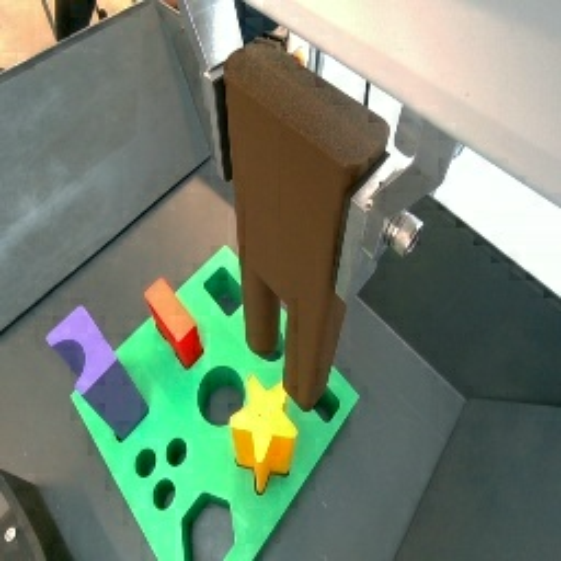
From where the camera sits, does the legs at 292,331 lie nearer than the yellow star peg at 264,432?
Yes

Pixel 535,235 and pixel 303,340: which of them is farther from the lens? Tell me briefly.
As for pixel 535,235 and pixel 303,340, the farther away is pixel 535,235.

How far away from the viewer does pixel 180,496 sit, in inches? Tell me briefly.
The z-distance from the camera to pixel 180,496 is 13.3 inches.

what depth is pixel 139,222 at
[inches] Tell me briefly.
Pixel 139,222 lies at roughly 21.6 inches from the camera.

